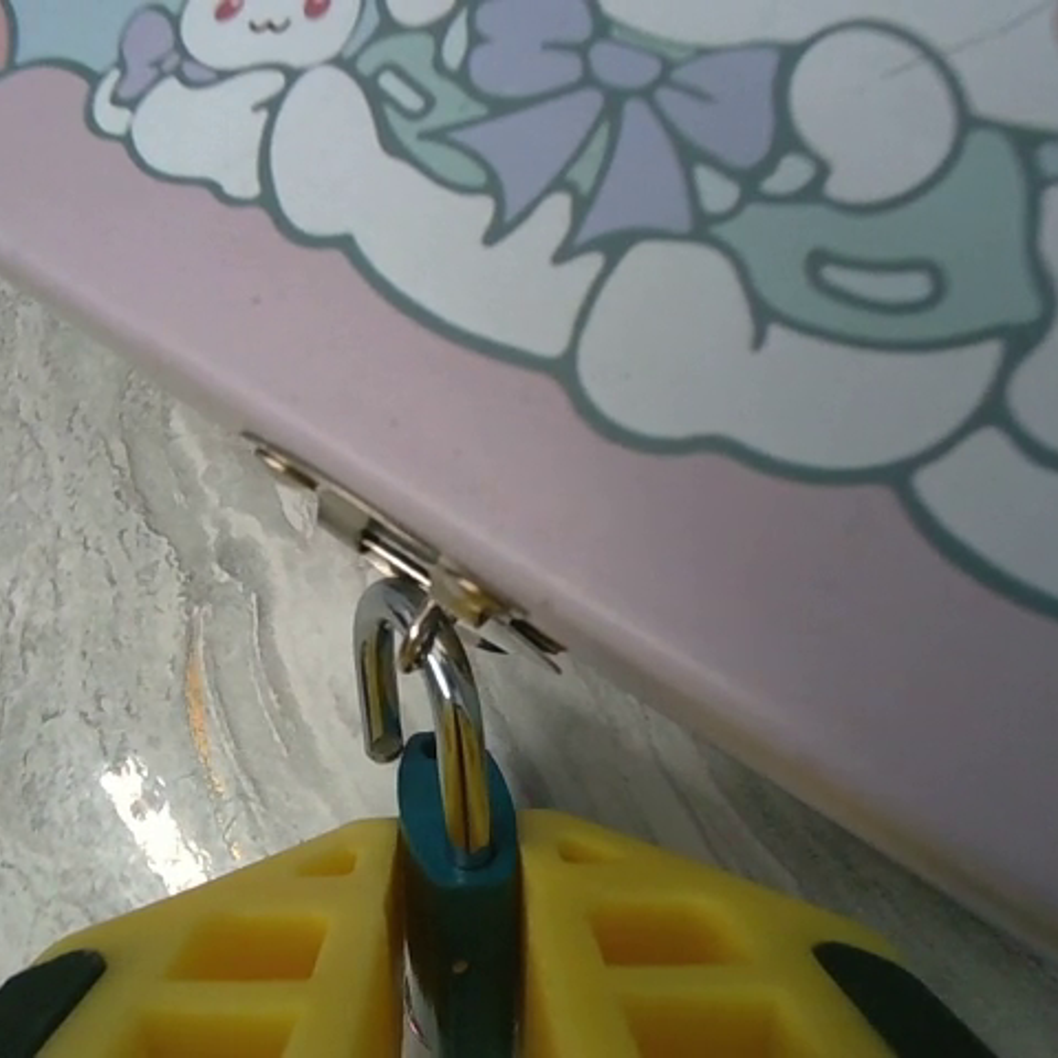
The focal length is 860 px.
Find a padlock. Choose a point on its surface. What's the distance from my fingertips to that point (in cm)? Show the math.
Where the fingertips would meet: pixel (458, 856), depth ≈ 9.3 cm
Padlock: pixel (461, 898), depth ≈ 7.5 cm
Forward = object depth - fingertip depth = 7.5 - 9.3 = -1.8 cm
Right of the fingertips ≈ 0.0 cm
Down from the fingertips ≈ -0.3 cm
Distance = √(forward² + right² + down²) = √((-1.8)² + 0.0² + (-0.3)²) = 1.8 cm
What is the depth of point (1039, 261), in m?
0.039
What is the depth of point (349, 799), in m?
0.116
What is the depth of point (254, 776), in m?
0.120
